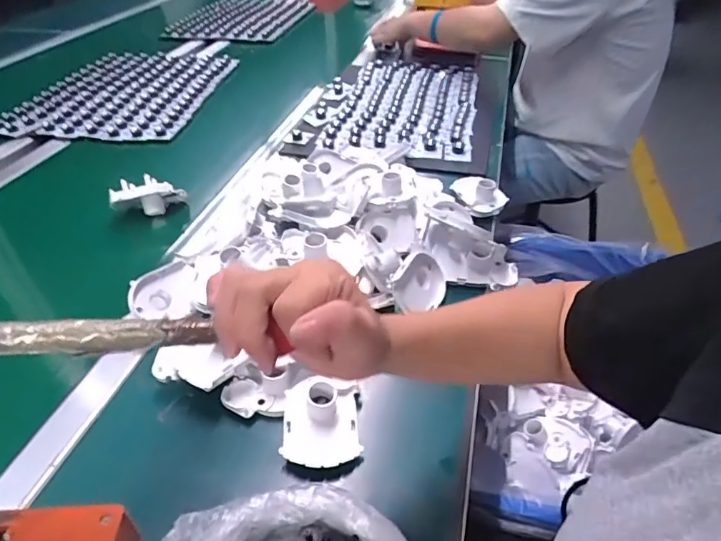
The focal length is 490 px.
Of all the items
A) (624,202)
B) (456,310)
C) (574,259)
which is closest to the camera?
(456,310)

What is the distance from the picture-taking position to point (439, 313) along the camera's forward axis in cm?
35.7

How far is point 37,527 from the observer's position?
317mm

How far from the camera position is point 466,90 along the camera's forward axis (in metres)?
0.99

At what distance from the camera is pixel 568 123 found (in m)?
1.07

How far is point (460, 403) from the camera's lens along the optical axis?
0.43m

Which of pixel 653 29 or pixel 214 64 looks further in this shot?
pixel 214 64

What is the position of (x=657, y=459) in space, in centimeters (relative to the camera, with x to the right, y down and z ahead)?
(15.6, 9.9, 25.9)

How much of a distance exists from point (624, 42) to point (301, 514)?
39.59 inches

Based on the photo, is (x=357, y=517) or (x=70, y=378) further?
(x=70, y=378)

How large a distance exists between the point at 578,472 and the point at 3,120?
44.65 inches

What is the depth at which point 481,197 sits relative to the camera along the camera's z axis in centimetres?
69.7

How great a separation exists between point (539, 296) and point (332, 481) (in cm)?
23.6

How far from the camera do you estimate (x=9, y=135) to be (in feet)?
2.93

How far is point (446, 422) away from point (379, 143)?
537 millimetres

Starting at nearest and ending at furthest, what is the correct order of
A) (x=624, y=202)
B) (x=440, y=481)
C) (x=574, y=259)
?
(x=440, y=481) → (x=574, y=259) → (x=624, y=202)

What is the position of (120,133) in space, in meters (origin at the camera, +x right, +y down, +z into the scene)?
(-0.439, -0.250, 0.893)

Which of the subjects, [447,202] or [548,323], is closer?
[548,323]

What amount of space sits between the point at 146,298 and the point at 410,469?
332 millimetres

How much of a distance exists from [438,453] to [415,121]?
646 millimetres

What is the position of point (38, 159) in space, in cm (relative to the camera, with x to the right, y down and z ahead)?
(-57.7, -19.8, 87.3)

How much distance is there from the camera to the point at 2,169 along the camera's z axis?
0.84 m

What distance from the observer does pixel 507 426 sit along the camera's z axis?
2.221ft
